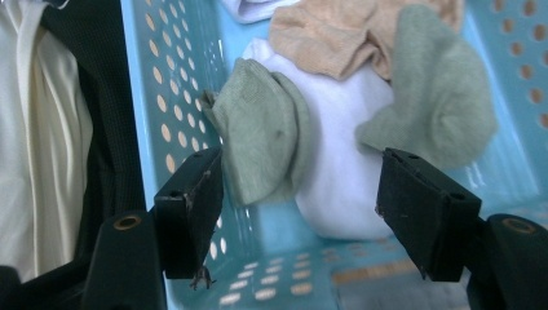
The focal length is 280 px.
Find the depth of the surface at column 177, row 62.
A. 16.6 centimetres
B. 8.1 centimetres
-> A.
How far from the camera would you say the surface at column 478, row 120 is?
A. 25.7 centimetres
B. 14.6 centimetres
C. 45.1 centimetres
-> B.
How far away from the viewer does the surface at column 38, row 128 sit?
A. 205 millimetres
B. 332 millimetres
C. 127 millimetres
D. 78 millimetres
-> A.
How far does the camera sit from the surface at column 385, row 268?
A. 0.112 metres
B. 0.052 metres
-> A.
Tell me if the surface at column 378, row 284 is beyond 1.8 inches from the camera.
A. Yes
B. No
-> A.
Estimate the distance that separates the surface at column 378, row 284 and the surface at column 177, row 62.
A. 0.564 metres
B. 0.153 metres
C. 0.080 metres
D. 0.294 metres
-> B.
